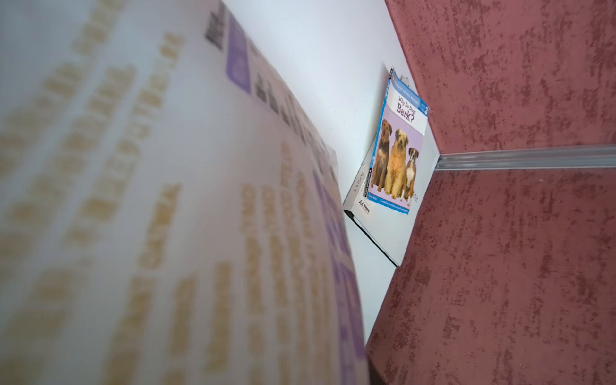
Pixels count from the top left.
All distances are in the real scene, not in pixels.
### Say how far pixel [292, 45] is from pixel [489, 155].
~59 centimetres

### Figure out the depth difference between pixel [407, 268] and the closer pixel [505, 282]
~13 centimetres

### Depth reading at pixel [559, 372]?
~32 centimetres

### If you measured straight from pixel [496, 334] to pixel [407, 268] with a ruler, what would you get?
~19 centimetres

### Depth estimate for pixel [405, 49], please.
~50 centimetres

